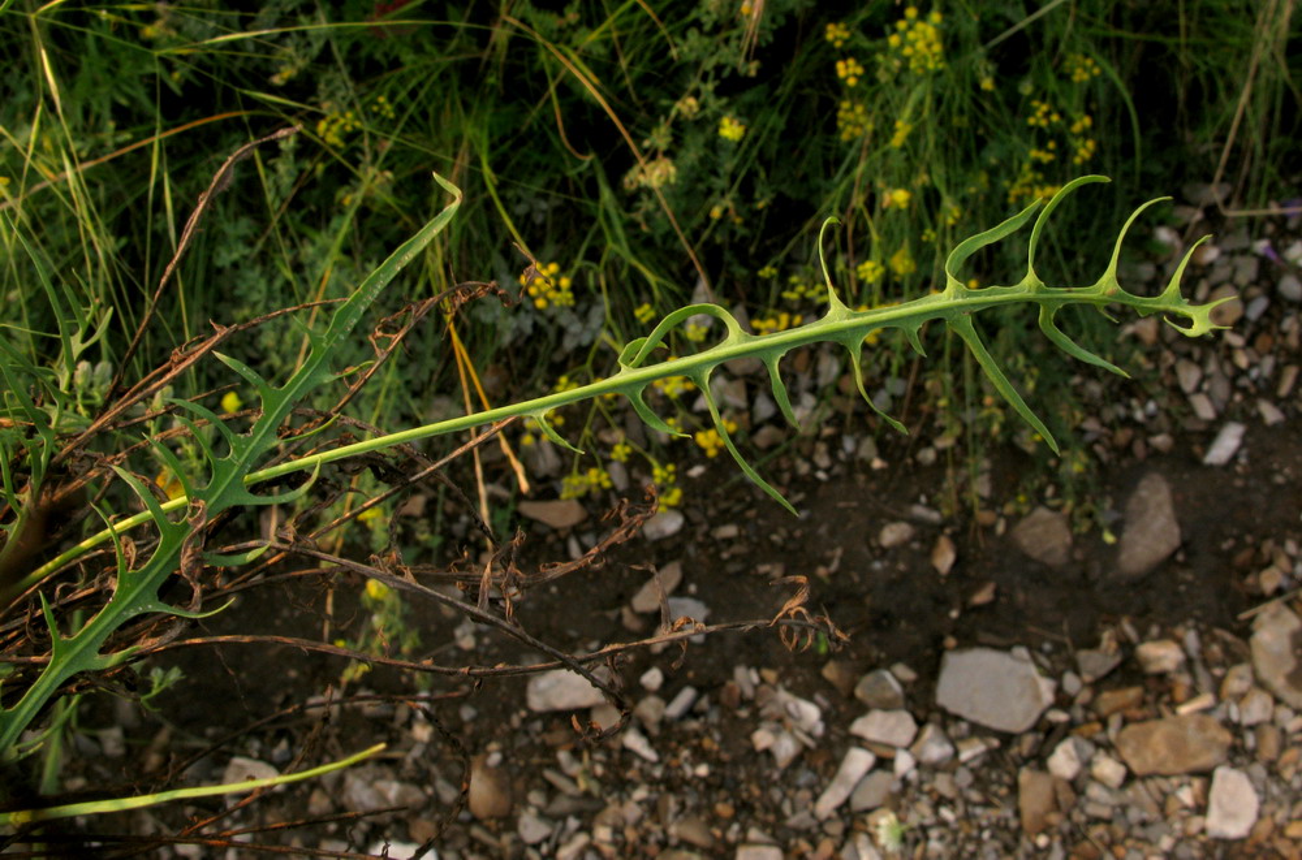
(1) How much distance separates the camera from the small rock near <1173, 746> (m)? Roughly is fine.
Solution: 0.73
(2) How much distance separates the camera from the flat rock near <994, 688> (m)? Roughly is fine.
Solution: 0.74
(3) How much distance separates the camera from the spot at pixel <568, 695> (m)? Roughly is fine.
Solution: 0.74
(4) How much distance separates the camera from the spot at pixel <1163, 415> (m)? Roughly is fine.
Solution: 0.77
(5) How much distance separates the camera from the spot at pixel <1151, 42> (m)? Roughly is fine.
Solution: 0.75
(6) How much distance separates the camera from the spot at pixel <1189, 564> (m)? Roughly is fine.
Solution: 0.75
